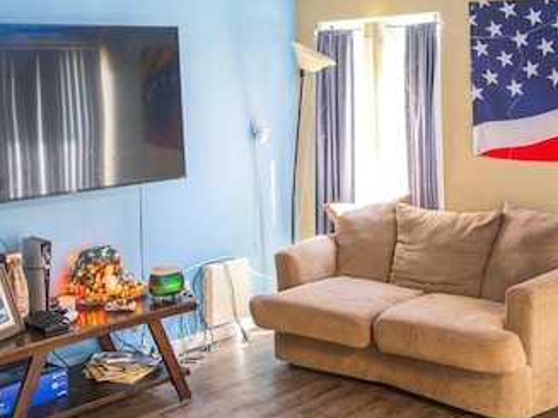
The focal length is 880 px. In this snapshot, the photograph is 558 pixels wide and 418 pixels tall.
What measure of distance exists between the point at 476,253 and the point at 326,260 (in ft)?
2.75

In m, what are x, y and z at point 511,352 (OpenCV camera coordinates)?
(0.96, 0.59, 3.63)

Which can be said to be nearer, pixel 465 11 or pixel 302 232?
pixel 465 11

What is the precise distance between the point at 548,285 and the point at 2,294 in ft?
7.56

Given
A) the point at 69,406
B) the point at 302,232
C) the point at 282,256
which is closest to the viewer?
the point at 69,406

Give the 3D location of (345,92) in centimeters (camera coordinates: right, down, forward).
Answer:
(40, -69, 522)

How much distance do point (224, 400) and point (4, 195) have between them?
4.52 ft

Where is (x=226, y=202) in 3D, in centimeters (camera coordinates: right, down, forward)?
(-31, -4, 513)

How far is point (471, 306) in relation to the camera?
409 cm

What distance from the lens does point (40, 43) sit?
3961 mm

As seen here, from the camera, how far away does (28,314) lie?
388cm

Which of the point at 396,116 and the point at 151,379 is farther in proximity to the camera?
the point at 396,116

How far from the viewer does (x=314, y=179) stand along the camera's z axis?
550 centimetres

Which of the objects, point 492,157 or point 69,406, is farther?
point 492,157

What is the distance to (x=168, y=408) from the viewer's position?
4.09 metres

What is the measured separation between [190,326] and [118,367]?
0.87 m

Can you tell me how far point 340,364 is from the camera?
14.1 feet

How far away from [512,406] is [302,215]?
2206 millimetres

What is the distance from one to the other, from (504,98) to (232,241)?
1.75 meters

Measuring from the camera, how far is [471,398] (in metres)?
3.81

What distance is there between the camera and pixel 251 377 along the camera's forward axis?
446cm

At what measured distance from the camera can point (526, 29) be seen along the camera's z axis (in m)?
4.44

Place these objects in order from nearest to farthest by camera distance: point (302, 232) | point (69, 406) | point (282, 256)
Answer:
point (69, 406), point (282, 256), point (302, 232)
